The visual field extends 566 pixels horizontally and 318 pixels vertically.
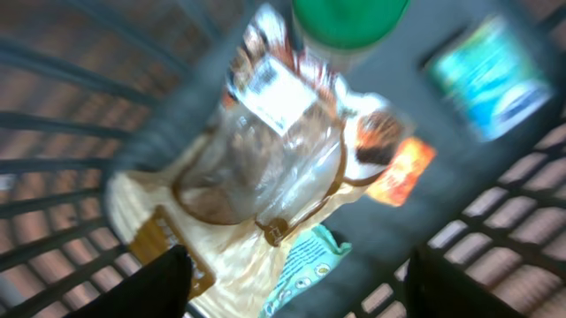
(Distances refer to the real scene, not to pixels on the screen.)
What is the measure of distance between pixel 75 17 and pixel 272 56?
123 mm

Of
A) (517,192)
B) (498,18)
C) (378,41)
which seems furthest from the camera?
(498,18)

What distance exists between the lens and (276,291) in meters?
0.229

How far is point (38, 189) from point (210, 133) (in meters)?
0.121

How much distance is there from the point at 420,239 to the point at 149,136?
24.4 centimetres

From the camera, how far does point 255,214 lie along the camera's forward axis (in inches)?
8.70

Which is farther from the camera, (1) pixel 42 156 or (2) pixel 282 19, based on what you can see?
(2) pixel 282 19

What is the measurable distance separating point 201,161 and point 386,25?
0.553 ft

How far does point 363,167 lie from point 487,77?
0.108 meters

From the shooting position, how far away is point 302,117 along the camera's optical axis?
21.6 centimetres

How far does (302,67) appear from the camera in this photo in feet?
0.708

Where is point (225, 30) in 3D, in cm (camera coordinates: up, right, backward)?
(10.0, -4.6, -22.1)

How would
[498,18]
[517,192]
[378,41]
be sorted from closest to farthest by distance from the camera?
[378,41]
[517,192]
[498,18]

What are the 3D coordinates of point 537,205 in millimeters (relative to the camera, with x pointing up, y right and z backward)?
(-29, 158, -177)

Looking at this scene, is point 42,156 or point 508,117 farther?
point 508,117

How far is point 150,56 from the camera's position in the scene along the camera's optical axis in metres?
0.184

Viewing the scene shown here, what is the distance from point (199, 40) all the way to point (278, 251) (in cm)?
16.4

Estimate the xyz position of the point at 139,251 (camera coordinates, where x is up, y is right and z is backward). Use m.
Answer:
(-0.072, -0.113, -0.223)

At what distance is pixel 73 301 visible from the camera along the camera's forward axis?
7.09 inches

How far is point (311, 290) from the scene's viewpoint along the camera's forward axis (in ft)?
0.819

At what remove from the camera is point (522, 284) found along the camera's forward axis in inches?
5.88

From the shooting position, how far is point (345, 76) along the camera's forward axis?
0.776ft

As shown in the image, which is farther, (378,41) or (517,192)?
(517,192)
